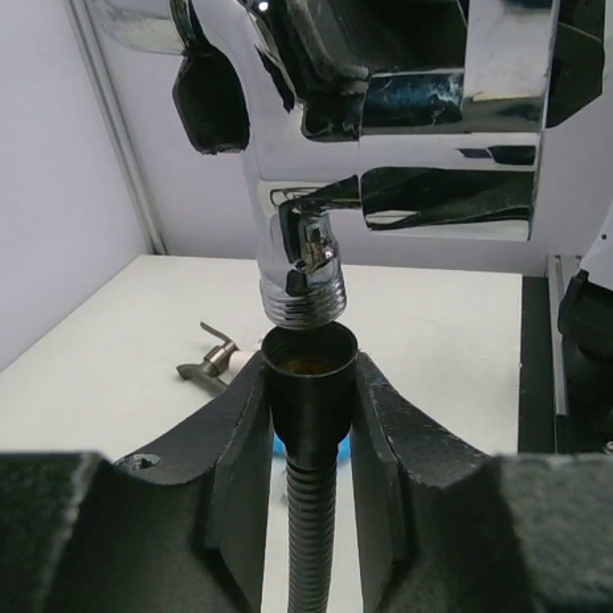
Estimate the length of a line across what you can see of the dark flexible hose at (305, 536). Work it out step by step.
Physical size ≈ 1.2 cm
Endpoints: (290, 536), (332, 536)
Size in pixels = 332 − 290 = 42 px
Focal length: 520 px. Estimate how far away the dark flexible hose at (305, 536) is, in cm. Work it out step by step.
Depth = focal length × physical size ÷ size in pixels = 520 × 1.2 ÷ 42 = 14.9 cm
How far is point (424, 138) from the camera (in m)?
0.08
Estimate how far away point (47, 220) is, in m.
0.80
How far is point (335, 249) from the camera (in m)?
0.11
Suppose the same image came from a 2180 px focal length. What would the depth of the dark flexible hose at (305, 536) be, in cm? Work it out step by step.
Depth = focal length × physical size ÷ size in pixels = 2180 × 1.2 ÷ 42 = 62.3 cm
